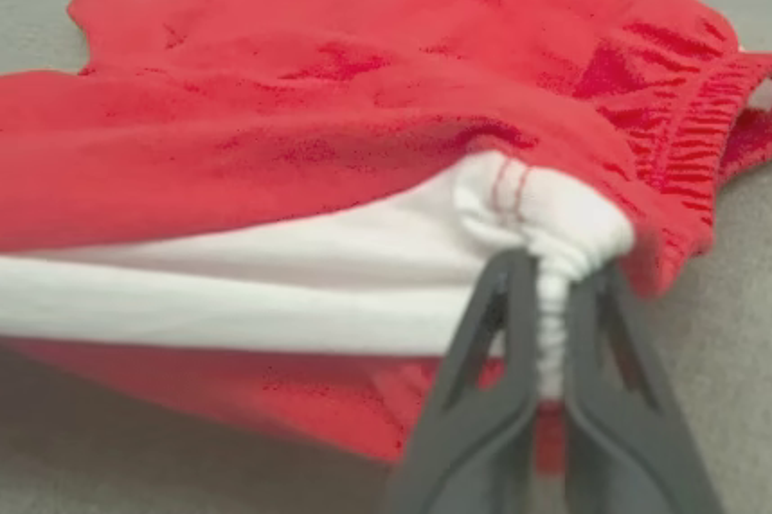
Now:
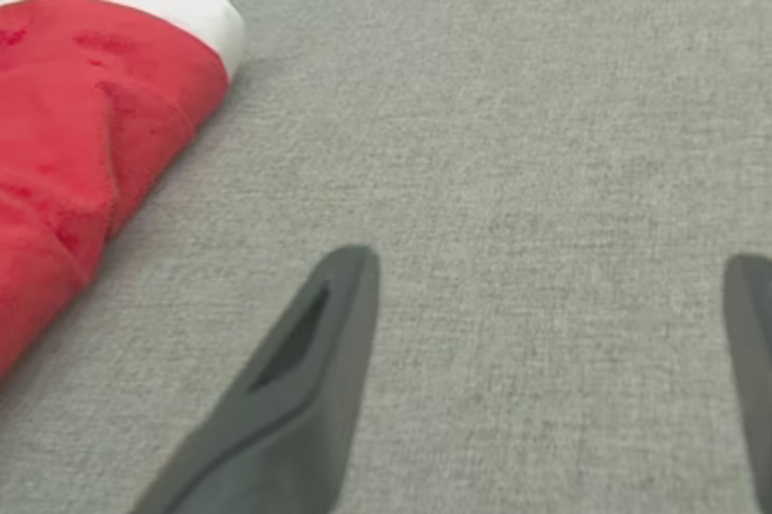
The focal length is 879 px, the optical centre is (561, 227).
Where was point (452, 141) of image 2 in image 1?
[744, 361]
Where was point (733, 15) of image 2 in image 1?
out of view
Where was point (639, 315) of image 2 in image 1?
out of view
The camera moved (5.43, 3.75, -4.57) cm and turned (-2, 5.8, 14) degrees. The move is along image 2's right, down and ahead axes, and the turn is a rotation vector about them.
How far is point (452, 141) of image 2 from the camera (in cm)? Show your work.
Match in image 1: (744, 361)
Lens distortion: small
Corrected for the turn = (744, 361) rotated by (2, -5.8, -14) degrees = (676, 292)
Shift in x = 676 - 452 = 224 px
Pixels from centre = 676 - 561 = 115 px
Depth = (focal length × move right - pixels from centre × move ahead) / shift = (879 × 5.43 - 115 × (-4.57)) / 224 = (4772.97 - (-525.55)) / 224 = 5298.52 / 224 = 23.7 cm
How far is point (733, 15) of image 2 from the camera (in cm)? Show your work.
Match in image 1: out of view, so can't triangulate
Depth ≈ 25.8 cm
